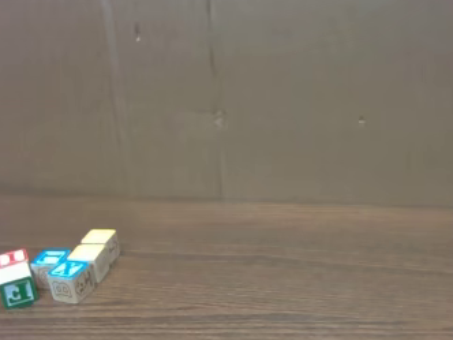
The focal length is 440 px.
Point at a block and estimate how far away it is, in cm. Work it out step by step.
Location: (70, 277)
Opposite edges: (65, 262), (76, 302)
Size in the image = sqrt((76 - 65)^2 + (302 - 262)^2) = 41 px
Physical size: about 4.2 cm
Depth = focal length * physical size / size in the image = 440 * 4.2 / 41 = 45.1 cm
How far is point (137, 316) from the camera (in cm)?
41.3
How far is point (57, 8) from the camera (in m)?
0.572
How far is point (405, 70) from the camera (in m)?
0.541
